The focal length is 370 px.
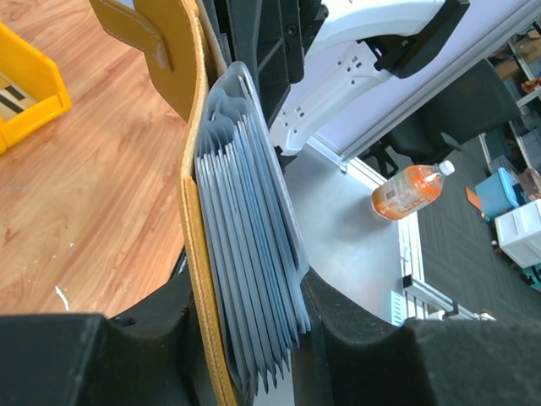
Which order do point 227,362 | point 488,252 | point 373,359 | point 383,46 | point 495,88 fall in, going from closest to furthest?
1. point 373,359
2. point 227,362
3. point 383,46
4. point 495,88
5. point 488,252

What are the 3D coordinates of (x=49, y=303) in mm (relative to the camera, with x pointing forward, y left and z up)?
(421, 263, -119)

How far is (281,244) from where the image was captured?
81 mm

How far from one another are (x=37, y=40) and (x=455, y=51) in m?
0.773

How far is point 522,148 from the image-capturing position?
4.352 m

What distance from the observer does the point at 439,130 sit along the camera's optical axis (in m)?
2.386

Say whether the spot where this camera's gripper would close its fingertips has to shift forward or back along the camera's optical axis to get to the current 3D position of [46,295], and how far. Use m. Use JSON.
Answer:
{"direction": "forward", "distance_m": 0.274}

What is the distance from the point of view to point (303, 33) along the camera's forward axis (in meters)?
0.296

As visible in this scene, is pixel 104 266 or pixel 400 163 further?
pixel 400 163

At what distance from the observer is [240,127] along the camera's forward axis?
8.6cm

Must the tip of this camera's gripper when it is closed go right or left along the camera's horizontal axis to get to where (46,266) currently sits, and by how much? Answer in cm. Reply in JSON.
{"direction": "left", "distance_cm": 27.1}

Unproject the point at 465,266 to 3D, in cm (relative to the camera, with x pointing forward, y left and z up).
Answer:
(303.5, -160.0, -52.5)

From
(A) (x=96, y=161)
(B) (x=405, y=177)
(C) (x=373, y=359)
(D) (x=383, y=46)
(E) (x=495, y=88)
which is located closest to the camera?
(C) (x=373, y=359)

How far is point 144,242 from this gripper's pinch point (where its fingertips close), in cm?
42.6

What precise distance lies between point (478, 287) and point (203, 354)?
11.240 ft

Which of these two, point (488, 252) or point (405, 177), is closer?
point (405, 177)

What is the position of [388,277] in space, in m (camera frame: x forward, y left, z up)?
(0.844, -0.270, -0.170)

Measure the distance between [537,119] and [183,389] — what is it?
18.591 ft

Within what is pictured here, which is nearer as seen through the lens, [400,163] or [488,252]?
[400,163]

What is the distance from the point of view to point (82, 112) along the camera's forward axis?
0.576 m

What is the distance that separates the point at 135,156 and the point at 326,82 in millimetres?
326

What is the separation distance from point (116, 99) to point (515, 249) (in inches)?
150.87

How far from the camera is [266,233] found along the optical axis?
3.17 inches

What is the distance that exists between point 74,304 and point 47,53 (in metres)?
0.425

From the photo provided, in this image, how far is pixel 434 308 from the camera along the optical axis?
88.9cm

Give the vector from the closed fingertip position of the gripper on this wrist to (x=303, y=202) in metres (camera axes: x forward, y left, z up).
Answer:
(0.649, -0.077, 0.021)

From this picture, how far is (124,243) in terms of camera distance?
1.684ft
